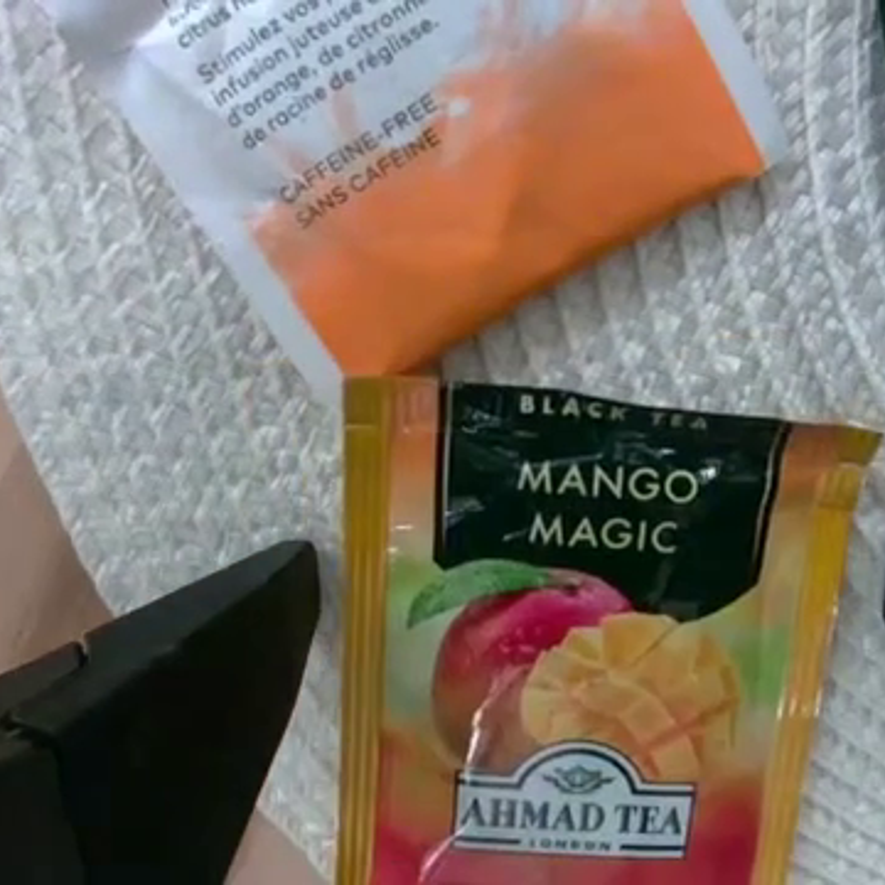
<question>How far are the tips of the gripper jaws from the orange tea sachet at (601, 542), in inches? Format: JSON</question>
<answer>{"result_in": 0.6}</answer>
